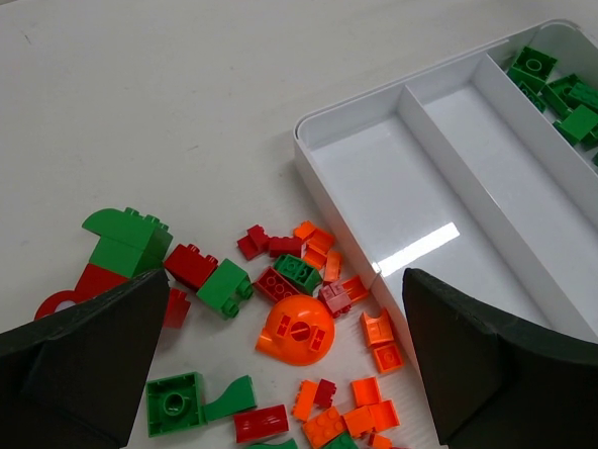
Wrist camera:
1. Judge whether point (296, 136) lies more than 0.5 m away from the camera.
no
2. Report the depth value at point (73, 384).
0.088 m
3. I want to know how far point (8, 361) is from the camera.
0.069 m
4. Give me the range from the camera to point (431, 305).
0.117 m
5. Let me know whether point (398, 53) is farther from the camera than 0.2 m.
yes
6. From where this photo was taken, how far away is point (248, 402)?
0.240 m
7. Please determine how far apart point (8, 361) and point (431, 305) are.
0.103 m
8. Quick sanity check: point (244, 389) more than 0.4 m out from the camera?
no
